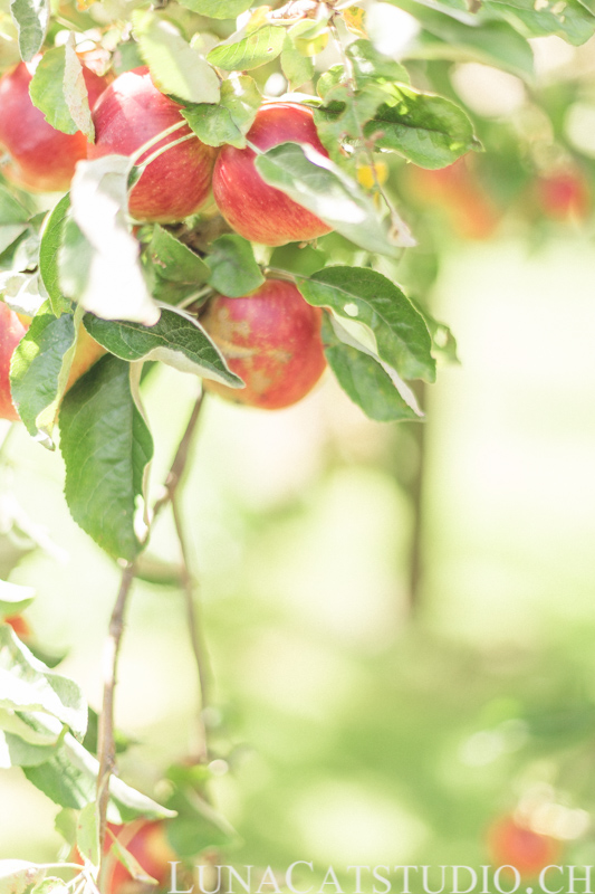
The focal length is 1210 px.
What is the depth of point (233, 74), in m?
0.56
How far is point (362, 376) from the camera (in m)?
0.64
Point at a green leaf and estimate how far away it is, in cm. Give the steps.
Location: (106, 456)
Edges: (99, 360), (111, 554)
Apparent size = sqrt((111 - 99)^2 + (554 - 360)^2) = 194 px
Physical size: about 9.9 cm
Depth = focal length * physical size / apparent size = 1210 * 9.9 / 194 = 61.7 cm
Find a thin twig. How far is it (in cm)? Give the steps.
Location: (108, 701)
Edges: (99, 850), (128, 562)
Apparent size = sqrt((128 - 99)^2 + (850 - 562)^2) = 289 px
Physical size: about 14.7 cm
Depth = focal length * physical size / apparent size = 1210 * 14.7 / 289 = 61.5 cm
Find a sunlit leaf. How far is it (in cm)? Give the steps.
Location: (174, 60)
Edges: (133, 13), (211, 102)
Apparent size = sqrt((211 - 133)^2 + (102 - 13)^2) = 118 px
Physical size: about 5.1 cm
Depth = focal length * physical size / apparent size = 1210 * 5.1 / 118 = 52.3 cm
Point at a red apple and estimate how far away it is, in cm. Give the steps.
Location: (138, 126)
Edges: (114, 81), (190, 214)
Apparent size = sqrt((190 - 114)^2 + (214 - 81)^2) = 153 px
Physical size: about 7.3 cm
Depth = focal length * physical size / apparent size = 1210 * 7.3 / 153 = 57.7 cm
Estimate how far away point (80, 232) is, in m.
0.49
